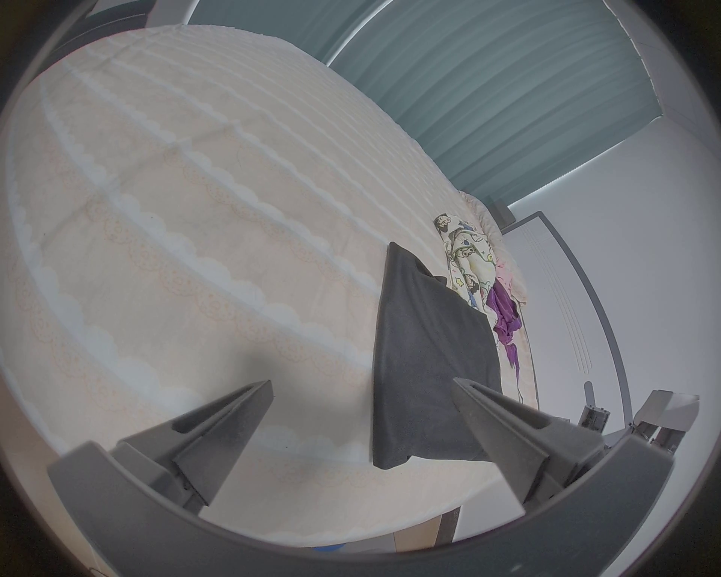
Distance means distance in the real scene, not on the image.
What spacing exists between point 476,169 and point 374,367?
5.719 ft

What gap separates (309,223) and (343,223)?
0.047 m

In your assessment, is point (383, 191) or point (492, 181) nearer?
point (383, 191)

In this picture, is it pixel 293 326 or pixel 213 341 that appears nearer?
pixel 213 341

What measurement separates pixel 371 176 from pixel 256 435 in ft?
1.238

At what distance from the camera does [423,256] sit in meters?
0.317

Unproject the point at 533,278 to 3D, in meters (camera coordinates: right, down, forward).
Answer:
(1.034, -0.064, 0.924)

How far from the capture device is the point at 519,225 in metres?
1.155

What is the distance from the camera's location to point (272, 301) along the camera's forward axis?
0.128m

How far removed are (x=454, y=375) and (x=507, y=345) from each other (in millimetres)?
458

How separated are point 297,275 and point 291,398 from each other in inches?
3.53

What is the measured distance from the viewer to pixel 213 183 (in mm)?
125

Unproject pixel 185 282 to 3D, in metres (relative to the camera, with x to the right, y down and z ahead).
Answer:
(-0.105, -0.004, 0.092)

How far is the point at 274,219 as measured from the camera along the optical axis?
15.5 cm

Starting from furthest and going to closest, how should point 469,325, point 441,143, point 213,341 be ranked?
1. point 441,143
2. point 469,325
3. point 213,341

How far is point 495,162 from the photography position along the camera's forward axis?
115.3cm

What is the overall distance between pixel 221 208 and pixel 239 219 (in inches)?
0.69

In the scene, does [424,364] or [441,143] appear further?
[441,143]

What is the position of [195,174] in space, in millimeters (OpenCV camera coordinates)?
(-136, -94, 115)

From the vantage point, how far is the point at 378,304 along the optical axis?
0.199 metres

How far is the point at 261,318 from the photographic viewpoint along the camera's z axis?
0.388 ft

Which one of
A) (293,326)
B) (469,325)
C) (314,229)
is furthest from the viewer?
(469,325)

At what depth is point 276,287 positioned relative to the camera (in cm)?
13.4
